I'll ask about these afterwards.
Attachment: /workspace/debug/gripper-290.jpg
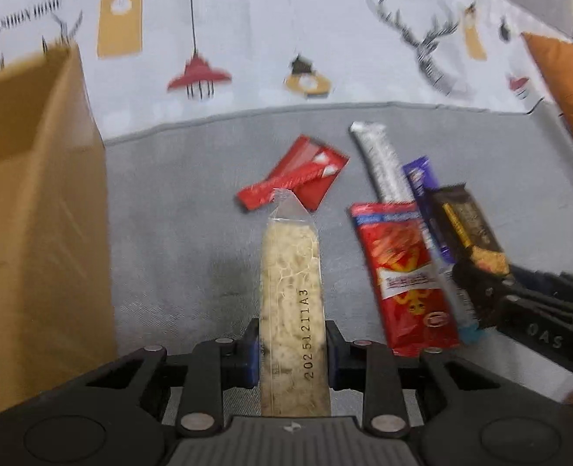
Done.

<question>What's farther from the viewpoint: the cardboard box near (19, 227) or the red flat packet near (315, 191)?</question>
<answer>Depth comparison of the cardboard box near (19, 227) and the red flat packet near (315, 191): the farther is the red flat packet.</answer>
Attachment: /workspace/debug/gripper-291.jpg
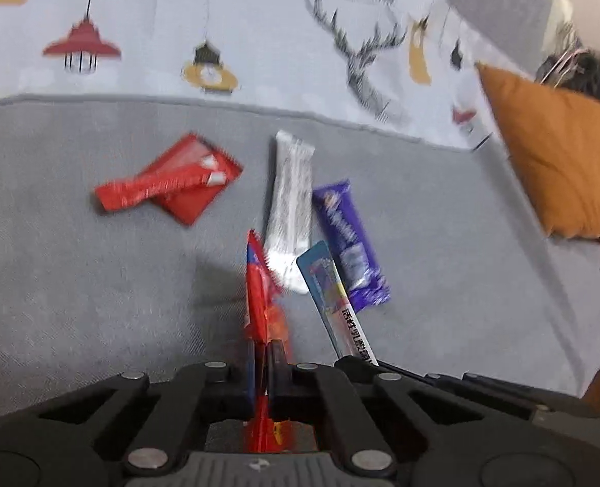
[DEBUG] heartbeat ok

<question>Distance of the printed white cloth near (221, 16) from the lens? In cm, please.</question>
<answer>The z-distance from the camera to the printed white cloth near (221, 16) is 37.9 cm.</answer>
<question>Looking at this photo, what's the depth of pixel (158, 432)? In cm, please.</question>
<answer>Pixel (158, 432) lies at roughly 6.5 cm from the camera.</answer>
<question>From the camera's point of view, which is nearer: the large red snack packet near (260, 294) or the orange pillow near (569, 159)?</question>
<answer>Of the large red snack packet near (260, 294) and the orange pillow near (569, 159), the one in front from the camera's view is the large red snack packet.</answer>
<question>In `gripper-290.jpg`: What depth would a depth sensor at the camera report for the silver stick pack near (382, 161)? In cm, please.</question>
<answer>The distance between the lens and the silver stick pack near (382, 161) is 32.7 cm.</answer>
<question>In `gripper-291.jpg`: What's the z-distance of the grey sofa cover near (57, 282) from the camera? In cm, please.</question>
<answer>The grey sofa cover near (57, 282) lies at roughly 18.1 cm from the camera.</answer>
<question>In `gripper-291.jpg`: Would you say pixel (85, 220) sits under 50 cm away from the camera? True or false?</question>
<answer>true</answer>
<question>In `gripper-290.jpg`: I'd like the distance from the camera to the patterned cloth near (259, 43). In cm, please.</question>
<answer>From the lens, the patterned cloth near (259, 43) is about 37.8 cm away.</answer>
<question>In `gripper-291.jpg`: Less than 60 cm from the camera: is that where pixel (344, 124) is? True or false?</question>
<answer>true</answer>
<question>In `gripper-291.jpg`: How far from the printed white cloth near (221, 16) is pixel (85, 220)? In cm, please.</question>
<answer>Pixel (85, 220) and the printed white cloth near (221, 16) sit about 30.4 cm from each other.</answer>
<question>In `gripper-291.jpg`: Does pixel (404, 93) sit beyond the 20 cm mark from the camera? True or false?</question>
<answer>true</answer>
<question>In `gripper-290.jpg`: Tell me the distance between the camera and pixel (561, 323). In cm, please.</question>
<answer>The distance between the lens and pixel (561, 323) is 11.5 cm.</answer>
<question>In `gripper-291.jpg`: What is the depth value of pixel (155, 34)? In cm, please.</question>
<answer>The range from the camera to pixel (155, 34) is 33.6 cm.</answer>
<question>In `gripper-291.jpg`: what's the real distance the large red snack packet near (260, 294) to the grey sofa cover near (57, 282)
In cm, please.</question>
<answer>The 3D distance between the large red snack packet near (260, 294) and the grey sofa cover near (57, 282) comes to 11.6 cm.</answer>
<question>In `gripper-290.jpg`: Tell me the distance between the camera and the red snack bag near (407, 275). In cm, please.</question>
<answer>Looking through the camera, the red snack bag near (407, 275) is about 25.4 cm away.</answer>
